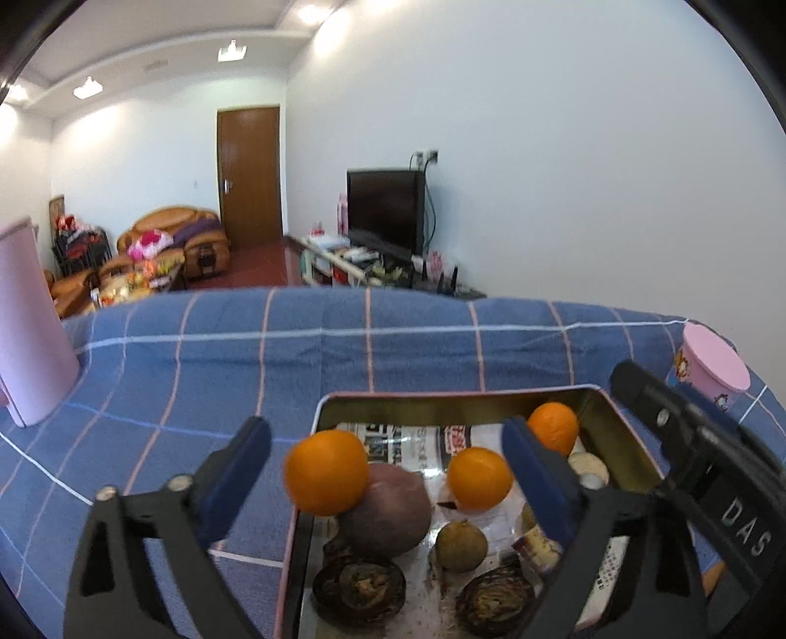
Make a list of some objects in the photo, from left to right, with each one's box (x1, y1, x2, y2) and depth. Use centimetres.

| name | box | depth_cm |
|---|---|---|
| brown leather sofa | [101, 206, 230, 279] | 261.3 |
| brown wooden door | [218, 106, 283, 249] | 324.6 |
| metal tray | [276, 386, 662, 639] | 19.6 |
| orange fruit | [283, 430, 369, 516] | 10.5 |
| tv stand | [290, 237, 486, 300] | 212.0 |
| black television | [347, 170, 425, 255] | 157.2 |
| small brown round fruit | [436, 520, 488, 573] | 11.7 |
| orange fruit | [447, 447, 513, 510] | 14.6 |
| orange fruit | [527, 402, 579, 457] | 15.8 |

